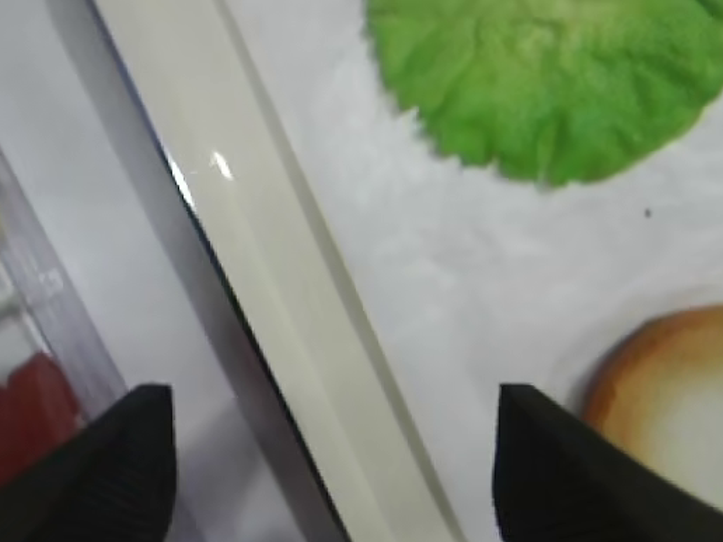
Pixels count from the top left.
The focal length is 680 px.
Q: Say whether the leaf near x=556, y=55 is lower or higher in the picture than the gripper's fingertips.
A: Higher.
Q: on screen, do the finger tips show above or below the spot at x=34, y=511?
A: Above.
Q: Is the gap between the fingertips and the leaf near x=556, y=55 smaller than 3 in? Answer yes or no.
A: No.
